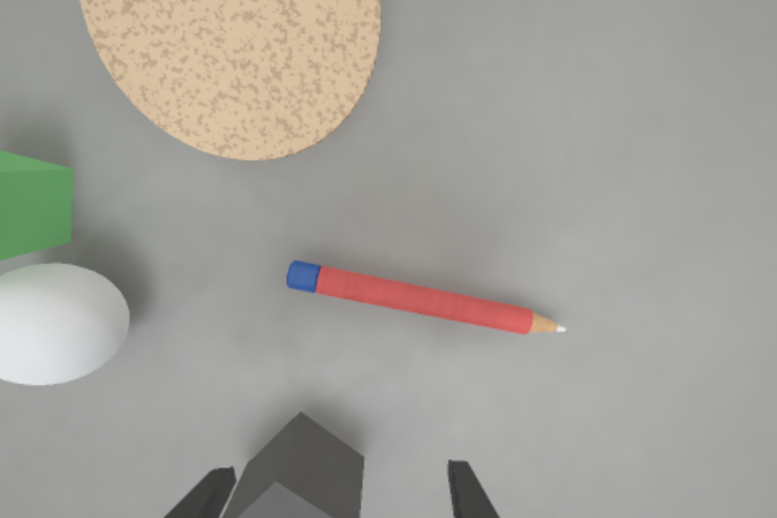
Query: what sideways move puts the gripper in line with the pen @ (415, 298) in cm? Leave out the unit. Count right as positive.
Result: 2.4
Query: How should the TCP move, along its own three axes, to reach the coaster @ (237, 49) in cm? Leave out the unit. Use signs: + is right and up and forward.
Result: -3.2, 12.5, 4.6
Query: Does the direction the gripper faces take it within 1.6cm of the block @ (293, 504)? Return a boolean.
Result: False
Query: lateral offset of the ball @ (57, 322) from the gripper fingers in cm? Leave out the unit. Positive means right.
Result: -8.3
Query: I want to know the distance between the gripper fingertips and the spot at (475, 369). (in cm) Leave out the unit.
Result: 7.0
